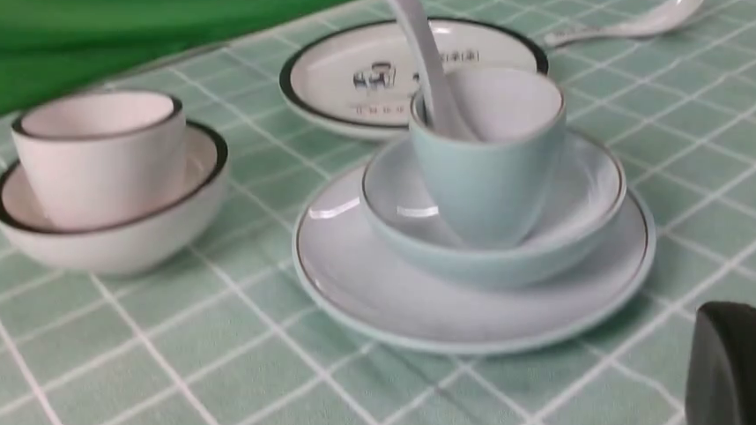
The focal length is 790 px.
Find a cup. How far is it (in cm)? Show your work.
Pixel: (487, 174)
Endpoints: (417, 156), (559, 156)
Span in pixels = 559 - 417 = 142 px
Actual span ~ 6.5 cm
Distance = focal length * actual span / span in pixels = 790 * 6.5 / 142 = 36.2 cm
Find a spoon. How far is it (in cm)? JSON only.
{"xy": [671, 13], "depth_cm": 64.3}
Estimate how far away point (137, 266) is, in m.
0.382
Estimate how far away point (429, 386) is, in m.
0.336
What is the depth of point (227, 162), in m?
0.406
